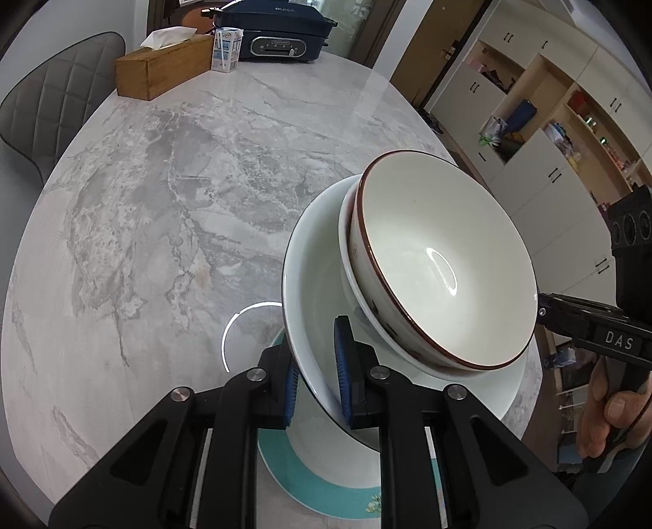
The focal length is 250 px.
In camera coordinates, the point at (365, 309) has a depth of 96 mm.
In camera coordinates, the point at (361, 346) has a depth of 91 mm.
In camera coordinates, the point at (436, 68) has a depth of 2189 mm.
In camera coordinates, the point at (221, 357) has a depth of 191 mm.
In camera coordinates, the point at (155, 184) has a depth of 249 mm.
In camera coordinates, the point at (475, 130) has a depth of 2104 mm.
